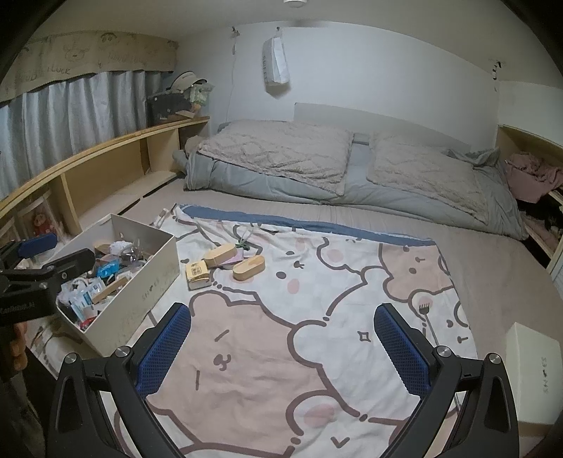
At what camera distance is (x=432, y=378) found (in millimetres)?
53

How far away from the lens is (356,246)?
588 millimetres

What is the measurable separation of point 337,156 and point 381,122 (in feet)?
1.454

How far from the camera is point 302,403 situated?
0.266 m

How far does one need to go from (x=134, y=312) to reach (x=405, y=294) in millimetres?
606

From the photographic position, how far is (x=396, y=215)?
0.842m

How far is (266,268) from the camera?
0.539 m

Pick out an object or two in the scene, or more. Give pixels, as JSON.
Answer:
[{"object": "closed white box", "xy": [533, 373]}]

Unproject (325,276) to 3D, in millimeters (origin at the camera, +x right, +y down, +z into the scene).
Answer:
(103, 83, 518)

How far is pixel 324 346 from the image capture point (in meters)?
0.359

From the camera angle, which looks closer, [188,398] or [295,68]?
[188,398]

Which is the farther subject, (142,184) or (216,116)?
(216,116)

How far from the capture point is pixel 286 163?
899mm

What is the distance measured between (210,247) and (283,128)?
77.2cm

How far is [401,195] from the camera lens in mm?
829

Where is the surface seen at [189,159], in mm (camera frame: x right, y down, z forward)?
(-434, -387, 892)

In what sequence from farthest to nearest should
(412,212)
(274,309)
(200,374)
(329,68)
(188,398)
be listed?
(329,68), (412,212), (274,309), (200,374), (188,398)

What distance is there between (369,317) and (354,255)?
0.649ft
